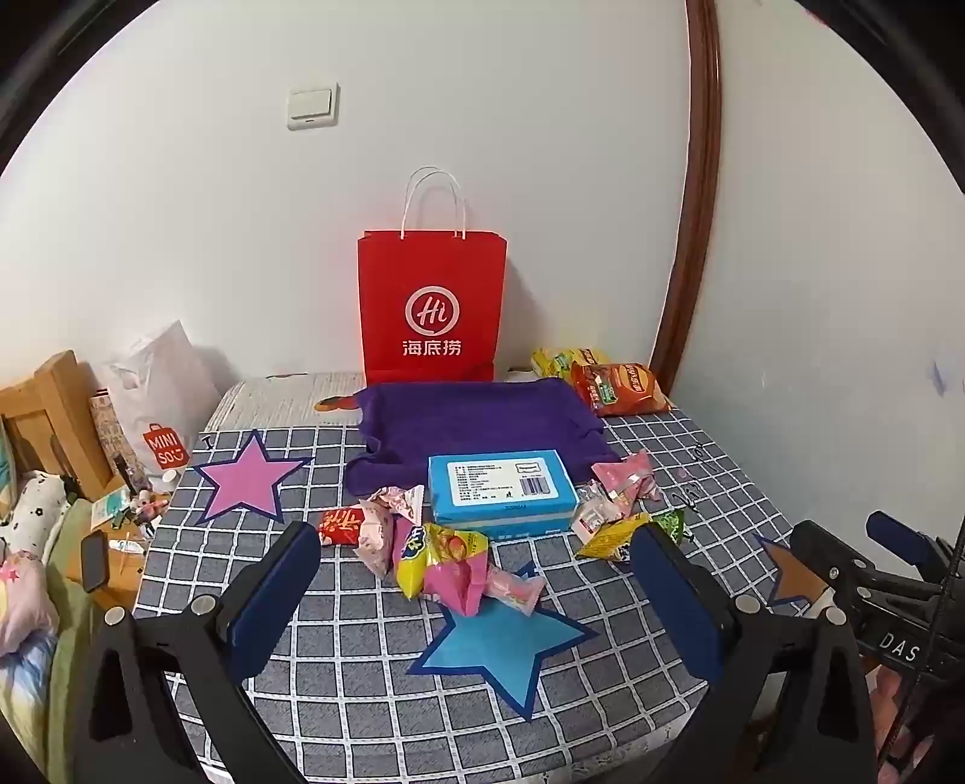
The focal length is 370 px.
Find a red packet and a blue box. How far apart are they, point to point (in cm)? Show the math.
Red packet: at (339, 523), depth: about 36.3 cm
Blue box: at (504, 494), depth: about 38.7 cm
Difference in the image plane: about 17.7 cm
Depth difference = 38.7 - 36.3 = 2.4 cm
Straight-line distance = sqrt(difference in the image plane^2 + depth difference^2) = sqrt(17.7^2 + 2.4^2) = 17.9 cm
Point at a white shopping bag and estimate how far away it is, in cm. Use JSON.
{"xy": [162, 390], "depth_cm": 46.7}
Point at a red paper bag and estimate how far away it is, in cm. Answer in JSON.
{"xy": [430, 289], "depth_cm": 54.2}
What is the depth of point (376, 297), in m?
0.533
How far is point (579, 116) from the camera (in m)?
0.514
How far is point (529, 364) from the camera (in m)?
0.802
